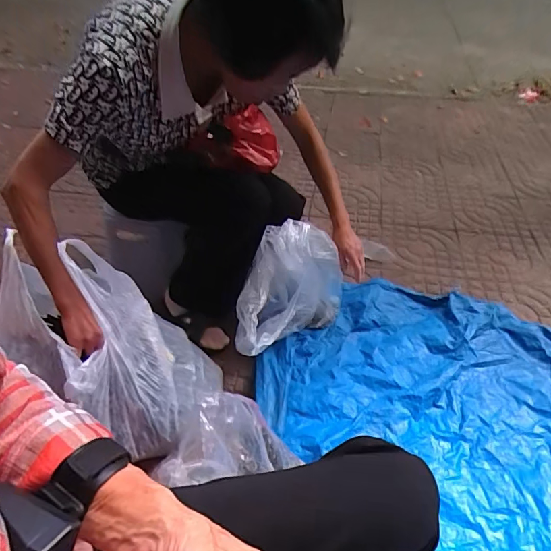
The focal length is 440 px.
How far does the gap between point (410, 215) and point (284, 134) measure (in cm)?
52.0

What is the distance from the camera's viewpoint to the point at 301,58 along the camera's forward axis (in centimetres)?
68.6

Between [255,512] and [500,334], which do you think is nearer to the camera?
[255,512]

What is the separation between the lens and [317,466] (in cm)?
41.9

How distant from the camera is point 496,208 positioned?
1.597 meters

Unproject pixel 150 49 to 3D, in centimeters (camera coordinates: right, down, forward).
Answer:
(-19.5, -35.3, 70.8)

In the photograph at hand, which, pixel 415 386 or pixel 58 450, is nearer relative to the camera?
pixel 58 450

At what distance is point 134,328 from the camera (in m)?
0.794

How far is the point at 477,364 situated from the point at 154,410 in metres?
0.743

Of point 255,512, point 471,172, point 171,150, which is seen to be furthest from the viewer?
point 471,172

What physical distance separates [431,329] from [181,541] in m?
0.941

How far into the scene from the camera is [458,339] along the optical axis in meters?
1.050

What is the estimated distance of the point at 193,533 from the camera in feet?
0.934

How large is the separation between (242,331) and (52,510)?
2.316ft

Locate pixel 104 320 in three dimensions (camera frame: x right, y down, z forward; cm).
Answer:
(-27.6, 7.2, 71.8)

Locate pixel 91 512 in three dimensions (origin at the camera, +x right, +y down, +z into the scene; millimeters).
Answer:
(-127, 164, 303)

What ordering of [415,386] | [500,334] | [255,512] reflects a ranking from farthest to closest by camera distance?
[500,334] → [415,386] → [255,512]

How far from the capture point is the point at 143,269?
1.146 metres

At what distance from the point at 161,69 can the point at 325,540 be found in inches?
28.26

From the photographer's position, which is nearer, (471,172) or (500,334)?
(500,334)

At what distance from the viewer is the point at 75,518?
28.8 centimetres

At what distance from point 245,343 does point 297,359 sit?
5.56 inches

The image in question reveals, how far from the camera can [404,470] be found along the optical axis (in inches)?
15.38
